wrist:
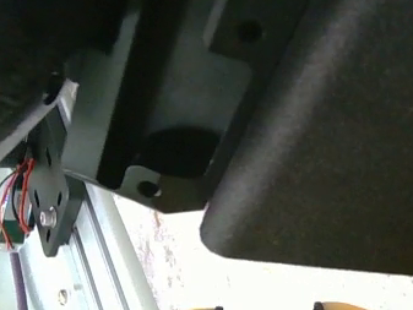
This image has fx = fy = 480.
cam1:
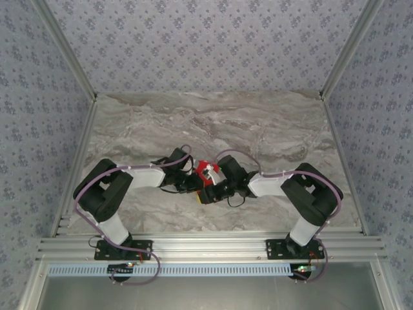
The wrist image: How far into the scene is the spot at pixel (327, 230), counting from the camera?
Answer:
About 0.055 meters.
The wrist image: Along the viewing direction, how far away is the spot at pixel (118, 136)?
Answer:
About 0.064 meters.
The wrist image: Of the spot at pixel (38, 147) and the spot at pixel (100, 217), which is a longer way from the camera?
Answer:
The spot at pixel (38, 147).
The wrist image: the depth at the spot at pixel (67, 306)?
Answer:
About 0.320 meters.
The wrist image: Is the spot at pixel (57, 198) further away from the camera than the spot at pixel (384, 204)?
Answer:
Yes.
